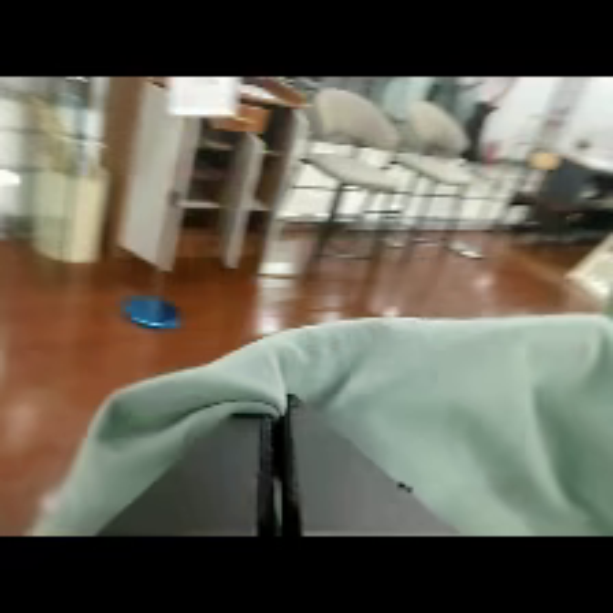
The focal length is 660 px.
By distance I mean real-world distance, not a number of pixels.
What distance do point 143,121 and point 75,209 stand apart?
0.413 m

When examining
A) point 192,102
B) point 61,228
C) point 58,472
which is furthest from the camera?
point 61,228

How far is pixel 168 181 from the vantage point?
2327 mm

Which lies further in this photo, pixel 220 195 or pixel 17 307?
pixel 220 195

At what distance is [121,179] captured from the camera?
2.447 meters

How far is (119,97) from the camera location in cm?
232.6

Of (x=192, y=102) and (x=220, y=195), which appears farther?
(x=220, y=195)

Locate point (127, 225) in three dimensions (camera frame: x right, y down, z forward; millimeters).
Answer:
(-604, -349, 2510)

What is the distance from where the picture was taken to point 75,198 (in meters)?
2.383

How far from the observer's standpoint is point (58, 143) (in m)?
2.323

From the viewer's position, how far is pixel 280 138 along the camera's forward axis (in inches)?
109.55

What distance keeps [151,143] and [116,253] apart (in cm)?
49.9

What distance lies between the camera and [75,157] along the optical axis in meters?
2.373

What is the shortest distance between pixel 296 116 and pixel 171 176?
0.688 m

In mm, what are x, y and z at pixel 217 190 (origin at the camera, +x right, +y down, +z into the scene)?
(-281, -526, 2726)

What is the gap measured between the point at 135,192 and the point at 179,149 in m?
0.284

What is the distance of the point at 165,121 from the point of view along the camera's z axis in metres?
2.241

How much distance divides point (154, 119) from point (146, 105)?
0.182 feet

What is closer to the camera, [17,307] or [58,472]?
[58,472]

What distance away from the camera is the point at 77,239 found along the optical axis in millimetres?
2471

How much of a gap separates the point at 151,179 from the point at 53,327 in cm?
65.4

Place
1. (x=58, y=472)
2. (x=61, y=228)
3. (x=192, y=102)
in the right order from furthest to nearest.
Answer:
(x=61, y=228)
(x=192, y=102)
(x=58, y=472)

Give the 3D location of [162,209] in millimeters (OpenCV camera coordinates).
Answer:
(-445, -391, 2387)
